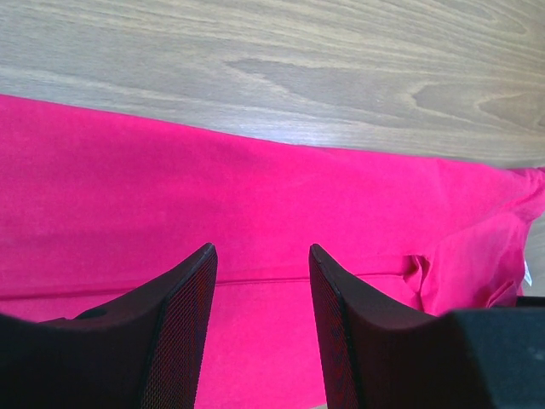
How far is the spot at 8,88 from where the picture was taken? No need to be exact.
The camera is 18 cm from the spot at 8,88.

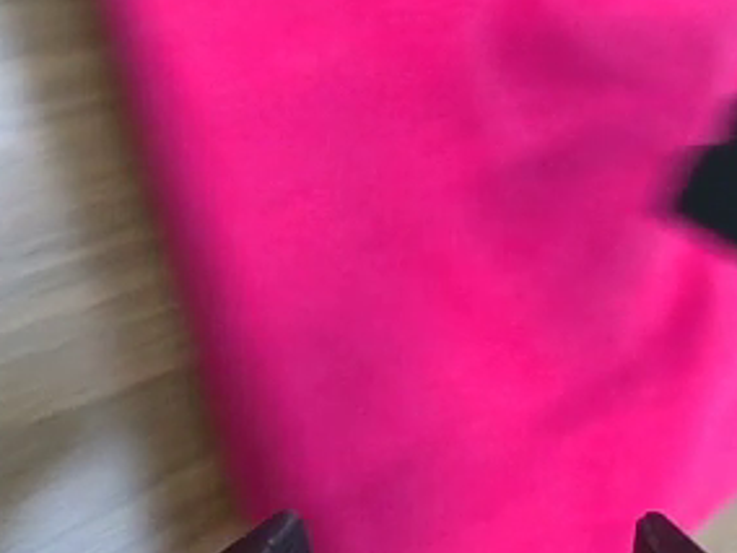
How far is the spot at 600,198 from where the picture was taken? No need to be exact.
The camera is 25 cm from the spot at 600,198.

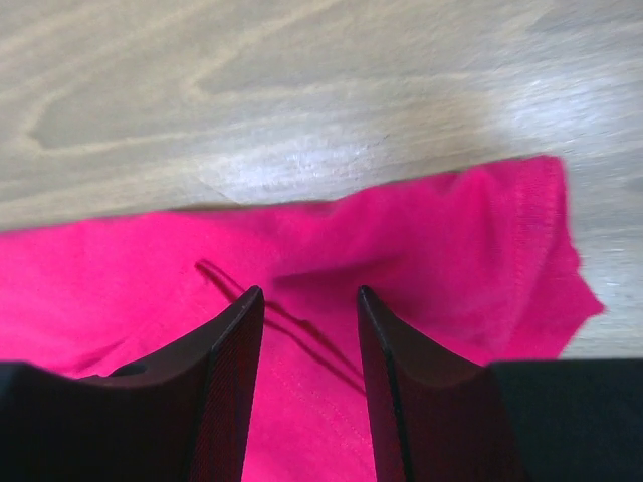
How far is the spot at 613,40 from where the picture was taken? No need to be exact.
The camera is 13 cm from the spot at 613,40.

